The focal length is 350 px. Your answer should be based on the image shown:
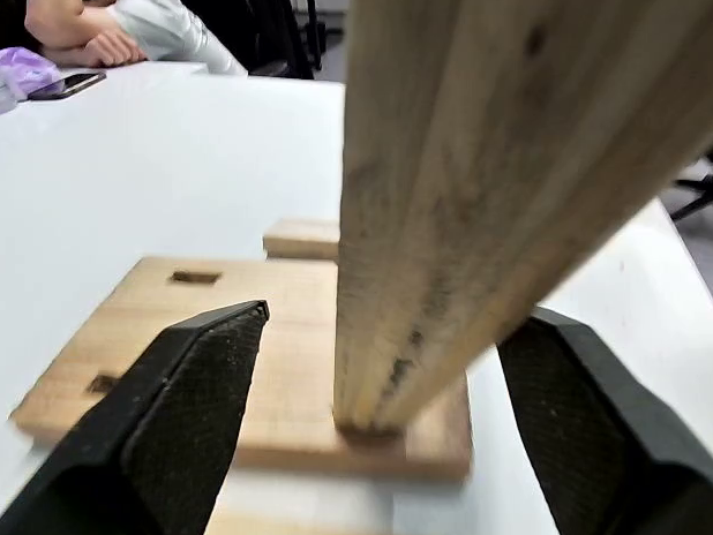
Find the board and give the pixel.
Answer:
(282,345)

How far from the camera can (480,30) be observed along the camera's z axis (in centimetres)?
4.3

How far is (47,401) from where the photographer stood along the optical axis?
0.177 meters

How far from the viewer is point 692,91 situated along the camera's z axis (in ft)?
0.131

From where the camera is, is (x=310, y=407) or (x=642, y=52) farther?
(x=310, y=407)

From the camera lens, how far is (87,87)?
727mm

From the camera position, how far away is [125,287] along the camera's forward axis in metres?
0.227

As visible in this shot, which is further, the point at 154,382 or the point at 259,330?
the point at 259,330

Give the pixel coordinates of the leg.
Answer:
(472,195)

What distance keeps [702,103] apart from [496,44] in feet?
0.083

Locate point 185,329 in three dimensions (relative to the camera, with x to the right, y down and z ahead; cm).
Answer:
(-3.5, 1.3, 7.2)

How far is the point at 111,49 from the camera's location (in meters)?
0.810

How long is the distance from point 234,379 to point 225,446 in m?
0.014

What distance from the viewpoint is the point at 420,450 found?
153mm

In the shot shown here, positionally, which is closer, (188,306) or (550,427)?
(550,427)

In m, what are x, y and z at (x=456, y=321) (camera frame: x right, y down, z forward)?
(0.022, 0.012, 0.077)

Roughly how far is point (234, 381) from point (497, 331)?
62 mm

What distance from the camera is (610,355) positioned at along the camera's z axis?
2.39 inches
